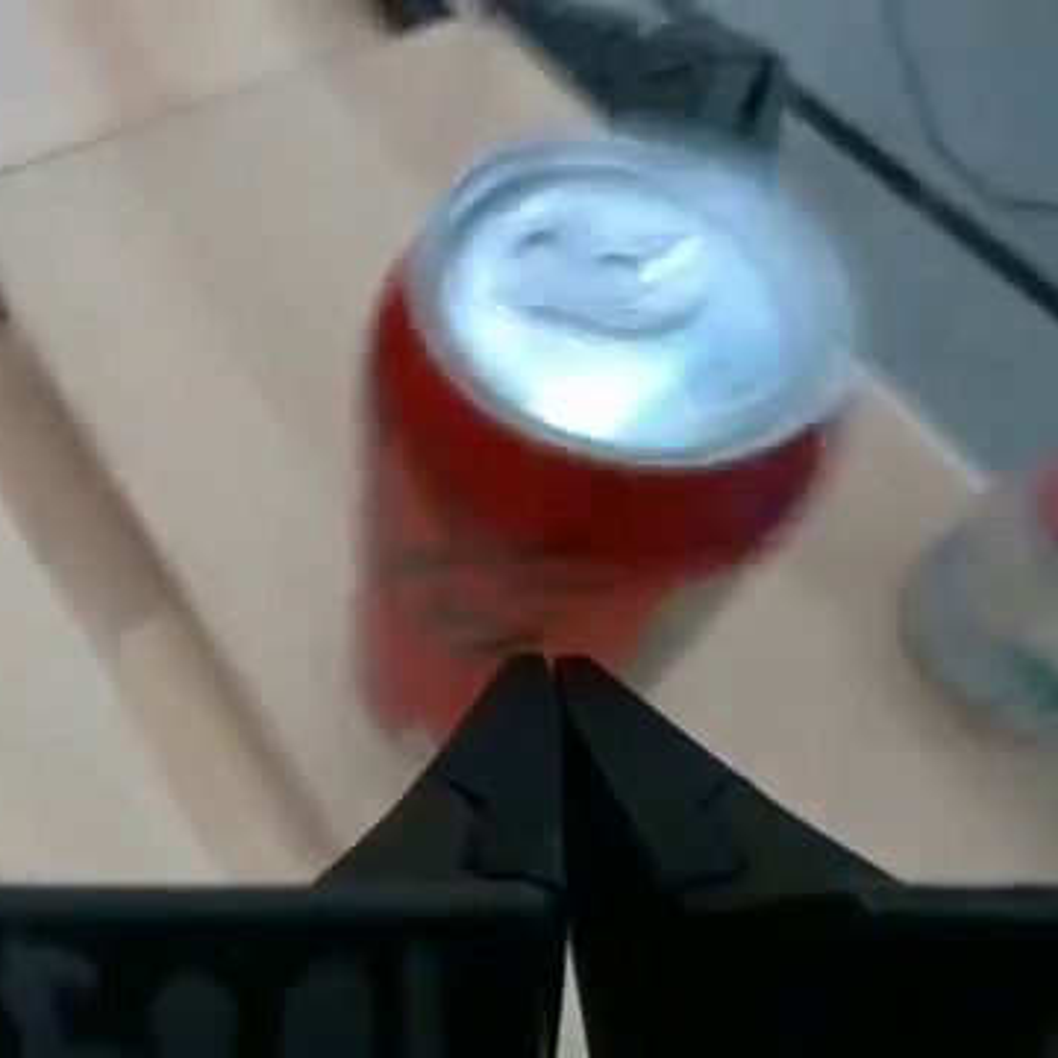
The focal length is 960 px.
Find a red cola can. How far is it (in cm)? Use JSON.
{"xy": [615, 321], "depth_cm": 11.7}
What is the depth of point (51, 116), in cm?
36.1
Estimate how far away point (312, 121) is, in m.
0.307
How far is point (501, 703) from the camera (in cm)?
8.9
